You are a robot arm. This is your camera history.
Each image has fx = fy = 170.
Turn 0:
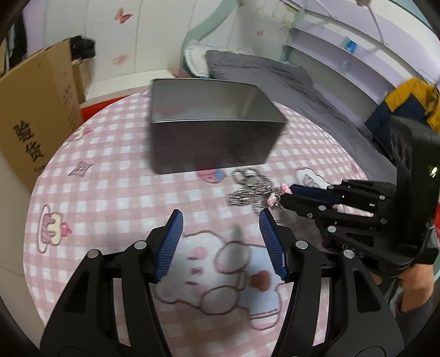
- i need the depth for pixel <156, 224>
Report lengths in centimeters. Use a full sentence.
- From the look of it, pixel <156, 224> is 13.6 cm from the camera.
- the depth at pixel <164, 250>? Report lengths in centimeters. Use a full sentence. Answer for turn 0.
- The picture puts pixel <164, 250> at a depth of 7.9 cm.
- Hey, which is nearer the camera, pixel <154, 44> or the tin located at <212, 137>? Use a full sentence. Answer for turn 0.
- In the depth comparison of pixel <154, 44> and the tin located at <212, 137>, the closer one is the tin located at <212, 137>.
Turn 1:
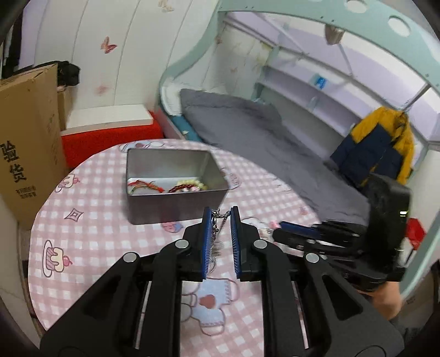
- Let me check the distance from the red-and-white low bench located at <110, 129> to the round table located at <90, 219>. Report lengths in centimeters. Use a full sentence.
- The segment joining the red-and-white low bench located at <110, 129> and the round table located at <90, 219> has a length of 95.5 cm.
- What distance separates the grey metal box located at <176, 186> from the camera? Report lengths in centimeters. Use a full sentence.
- From where the picture was taken, the grey metal box located at <176, 186> is about 28.3 cm away.
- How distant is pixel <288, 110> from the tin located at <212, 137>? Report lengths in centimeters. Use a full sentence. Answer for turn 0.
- Taking depth into account, the tin located at <212, 137> and pixel <288, 110> are 27.5 cm apart.
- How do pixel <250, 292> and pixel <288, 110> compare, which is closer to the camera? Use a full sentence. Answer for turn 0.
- Comparing pixel <250, 292> with pixel <288, 110>, the nearer to the camera is pixel <250, 292>.
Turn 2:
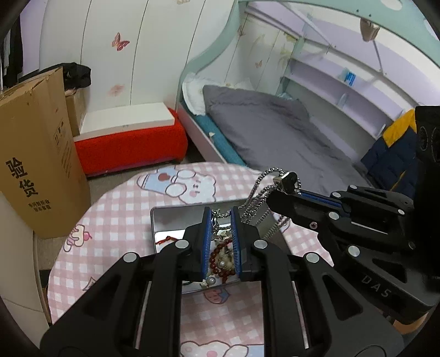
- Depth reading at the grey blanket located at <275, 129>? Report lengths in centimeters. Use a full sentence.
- The grey blanket located at <275, 129> has a depth from the camera of 103.2 cm.
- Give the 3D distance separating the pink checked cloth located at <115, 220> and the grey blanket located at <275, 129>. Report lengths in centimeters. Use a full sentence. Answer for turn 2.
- The distance separating the pink checked cloth located at <115, 220> and the grey blanket located at <275, 129> is roughly 102.3 cm.
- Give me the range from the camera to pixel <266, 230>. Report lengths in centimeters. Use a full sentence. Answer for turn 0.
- The z-distance from the camera to pixel <266, 230> is 10.2 cm.
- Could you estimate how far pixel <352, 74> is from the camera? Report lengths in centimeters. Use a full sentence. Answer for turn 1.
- The depth at pixel <352, 74> is 98.6 cm.
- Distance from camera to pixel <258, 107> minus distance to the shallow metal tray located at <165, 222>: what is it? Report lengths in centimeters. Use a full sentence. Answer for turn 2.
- Pixel <258, 107> is farther from the camera than the shallow metal tray located at <165, 222> by 100.2 cm.
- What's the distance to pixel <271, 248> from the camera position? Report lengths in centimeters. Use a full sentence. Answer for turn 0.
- The camera sees pixel <271, 248> at a depth of 8.9 cm.
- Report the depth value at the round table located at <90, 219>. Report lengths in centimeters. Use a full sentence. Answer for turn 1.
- The distance between the lens and the round table located at <90, 219> is 18.1 cm.
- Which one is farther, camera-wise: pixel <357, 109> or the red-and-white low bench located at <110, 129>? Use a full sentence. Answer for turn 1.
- In terms of distance to the camera, between pixel <357, 109> and the red-and-white low bench located at <110, 129> the larger belongs to pixel <357, 109>.
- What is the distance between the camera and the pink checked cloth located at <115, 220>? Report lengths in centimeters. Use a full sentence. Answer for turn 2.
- In camera coordinates, the pink checked cloth located at <115, 220> has a depth of 19.9 cm.
